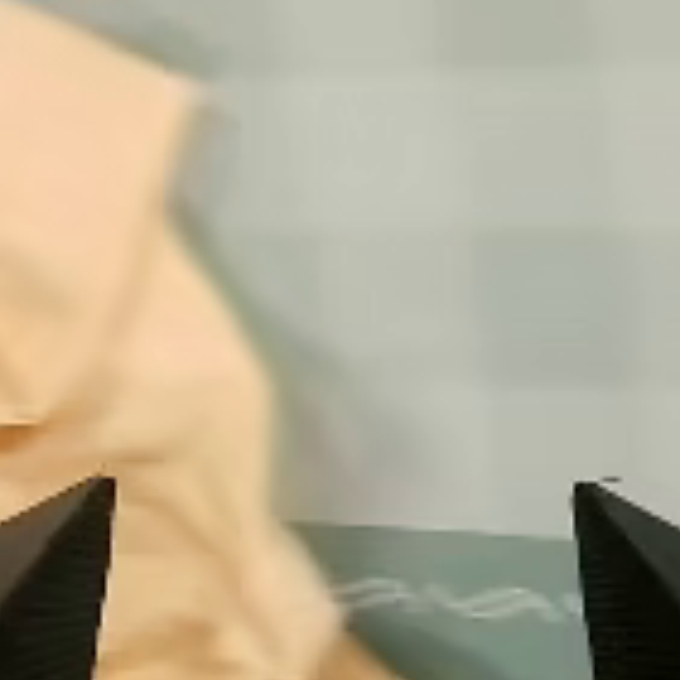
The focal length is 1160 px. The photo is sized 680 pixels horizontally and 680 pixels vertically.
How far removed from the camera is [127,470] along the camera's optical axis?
0.974ft

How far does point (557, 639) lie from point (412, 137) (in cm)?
13.6

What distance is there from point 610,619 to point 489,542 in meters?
0.19

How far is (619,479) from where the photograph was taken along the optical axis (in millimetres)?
294

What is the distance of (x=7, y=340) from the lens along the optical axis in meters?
0.29

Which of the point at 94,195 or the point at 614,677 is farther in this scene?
the point at 94,195

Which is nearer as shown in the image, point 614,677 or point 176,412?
point 614,677

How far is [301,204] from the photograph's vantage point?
0.30 m

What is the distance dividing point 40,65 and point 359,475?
13.2cm

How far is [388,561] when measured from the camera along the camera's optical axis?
307mm

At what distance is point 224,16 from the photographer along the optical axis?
0.958ft

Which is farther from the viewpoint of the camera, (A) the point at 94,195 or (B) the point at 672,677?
(A) the point at 94,195

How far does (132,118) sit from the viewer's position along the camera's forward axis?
28.7cm

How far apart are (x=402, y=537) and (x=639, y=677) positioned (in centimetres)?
20.3

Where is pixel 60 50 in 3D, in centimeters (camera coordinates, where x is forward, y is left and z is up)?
(28.8, 6.9, 7.2)

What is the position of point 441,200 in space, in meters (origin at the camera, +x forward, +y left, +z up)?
(0.291, -0.025, 0.035)

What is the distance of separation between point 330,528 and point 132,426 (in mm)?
59

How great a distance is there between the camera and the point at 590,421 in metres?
0.29

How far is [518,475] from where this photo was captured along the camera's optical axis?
0.30m

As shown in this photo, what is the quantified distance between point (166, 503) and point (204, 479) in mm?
12

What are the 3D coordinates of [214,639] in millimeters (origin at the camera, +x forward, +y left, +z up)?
(306, 33, -79)
